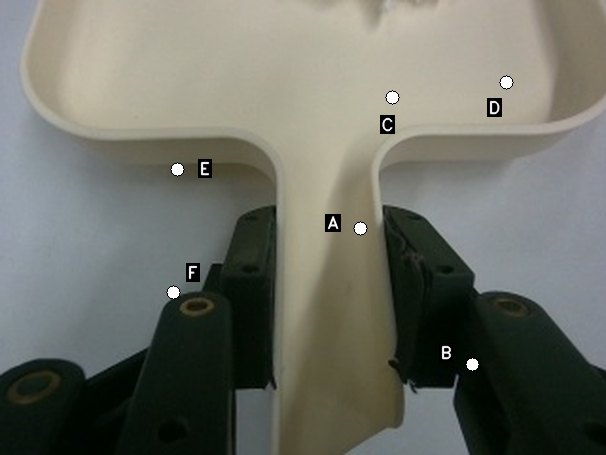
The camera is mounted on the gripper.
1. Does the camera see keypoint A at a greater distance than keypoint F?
Nope.
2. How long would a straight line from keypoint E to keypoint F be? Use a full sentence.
Keypoint F lies at a distance from keypoint E of about 4.3 centimeters.
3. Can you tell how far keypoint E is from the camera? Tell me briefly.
Keypoint E lies at roughly 14.2 centimeters from the camera.
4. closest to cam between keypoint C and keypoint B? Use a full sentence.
When keypoint C and keypoint B are compared by distance to the camera, the closer is keypoint B.
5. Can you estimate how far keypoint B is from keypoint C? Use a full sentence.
A straight line from keypoint C to keypoint B would be 9.5 centimeters long.
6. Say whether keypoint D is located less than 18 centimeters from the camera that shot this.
Yep.
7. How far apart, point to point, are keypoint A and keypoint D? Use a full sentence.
The Euclidean distance from keypoint A to keypoint D measures 7.9 centimeters.
